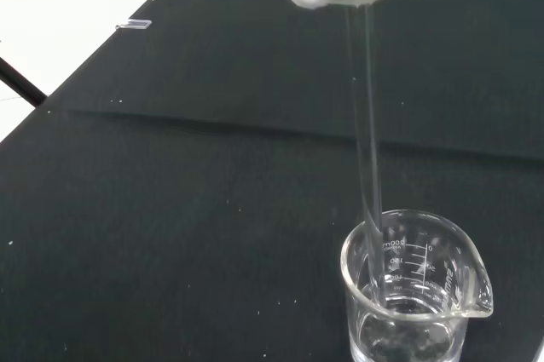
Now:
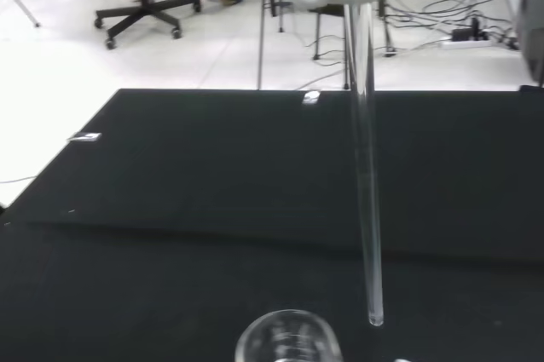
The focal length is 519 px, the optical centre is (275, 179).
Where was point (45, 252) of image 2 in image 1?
[92, 144]
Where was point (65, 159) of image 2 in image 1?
[113, 47]
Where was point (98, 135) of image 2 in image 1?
[148, 22]
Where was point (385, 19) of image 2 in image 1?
out of view
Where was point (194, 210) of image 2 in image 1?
[263, 106]
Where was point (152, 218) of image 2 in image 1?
[213, 112]
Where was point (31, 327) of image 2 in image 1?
[77, 224]
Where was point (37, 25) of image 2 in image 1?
out of view
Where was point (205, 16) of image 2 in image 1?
out of view
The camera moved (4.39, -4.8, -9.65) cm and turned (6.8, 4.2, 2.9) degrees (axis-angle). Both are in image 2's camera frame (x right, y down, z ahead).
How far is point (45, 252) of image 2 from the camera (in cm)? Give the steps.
In image 1: (92, 144)
Lens distortion: small
Without the rotation = (92, 144) rotated by (-6.8, -4.2, -2.9) degrees = (48, 216)
Disparity in y = 216 - 252 = -36 px
Pixels from centre = 216 - 179 = 37 px
Depth = (focal length * move down - pixels from centre * move ahead) / disparity = (519 * (-4.8) - 37 * (-9.65)) / (-36) = (-2491.2 - (-357.05)) / (-36) = -2134.15 / (-36) = 59.3 cm
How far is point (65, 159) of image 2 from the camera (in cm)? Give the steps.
In image 1: (113, 47)
Lens distortion: small
Without the rotation = (113, 47) rotated by (-6.8, -4.2, -2.9) degrees = (69, 118)
Disparity in y = 118 - 159 = -41 px
Pixels from centre = 118 - 179 = -61 px
Depth = (focal length * move down - pixels from centre * move ahead) / disparity = (519 * (-4.8) - (-61) * (-9.65)) / (-41) = (-2491.2 - 588.65) / (-41) = -3079.85 / (-41) = 75.1 cm
